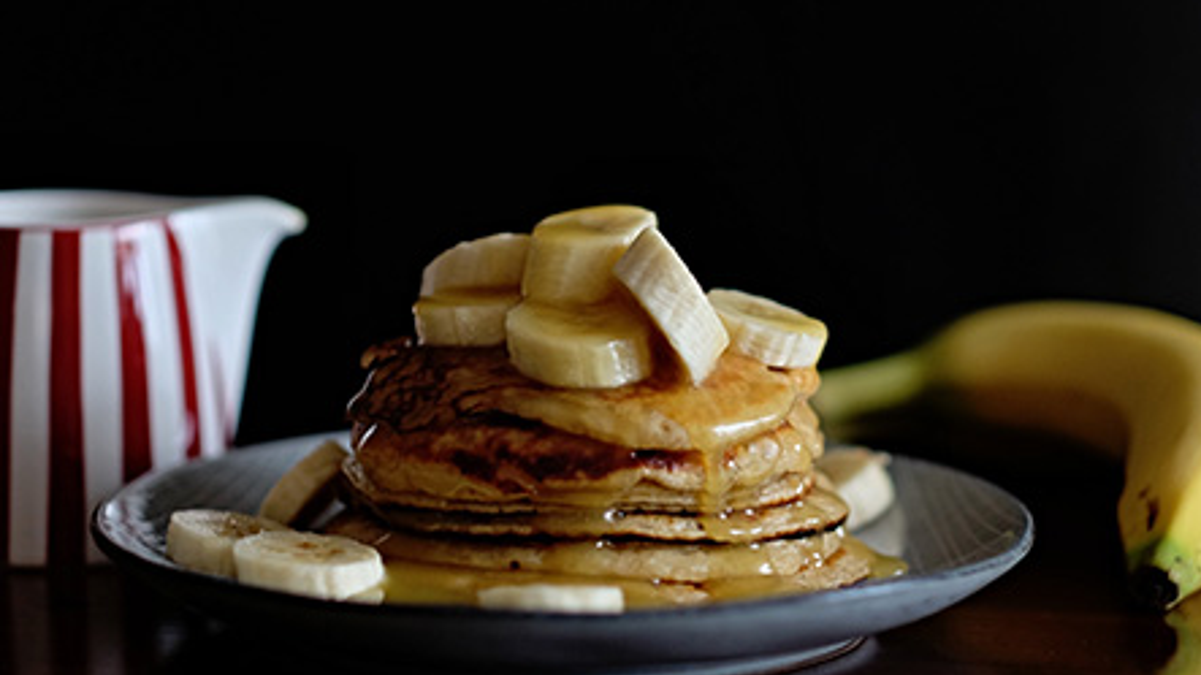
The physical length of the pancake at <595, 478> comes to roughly 107 mm.
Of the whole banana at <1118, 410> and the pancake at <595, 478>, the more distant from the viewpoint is the whole banana.
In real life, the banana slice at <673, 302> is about 32 mm long.
